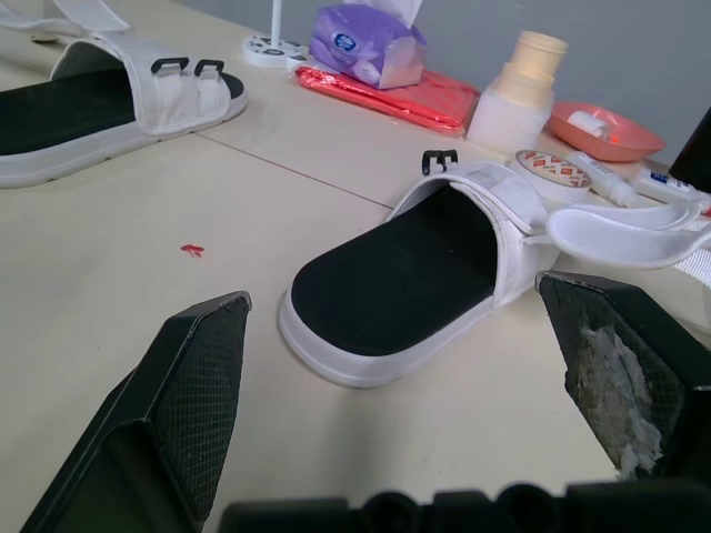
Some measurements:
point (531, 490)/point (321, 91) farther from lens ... point (321, 91)
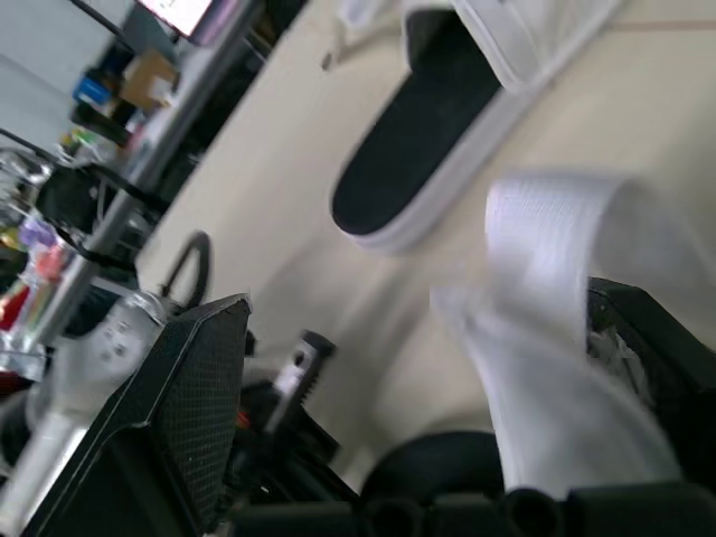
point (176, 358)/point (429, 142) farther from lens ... point (429, 142)
